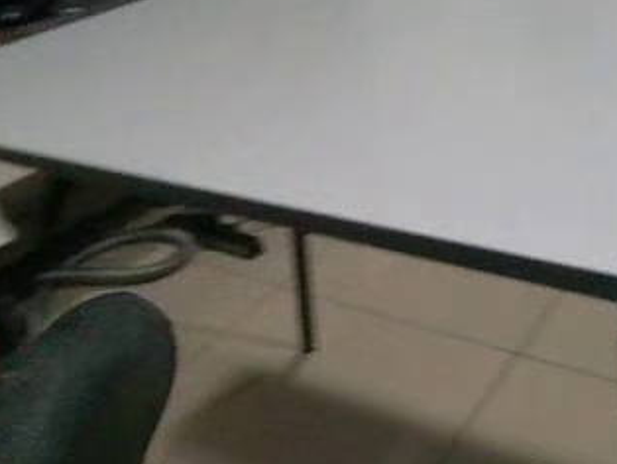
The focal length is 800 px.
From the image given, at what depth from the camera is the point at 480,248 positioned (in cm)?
39.4

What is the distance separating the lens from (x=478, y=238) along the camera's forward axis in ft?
1.313

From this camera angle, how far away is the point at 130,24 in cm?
91.0

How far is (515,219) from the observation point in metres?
0.412

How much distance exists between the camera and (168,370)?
0.317 ft

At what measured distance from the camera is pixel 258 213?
470mm
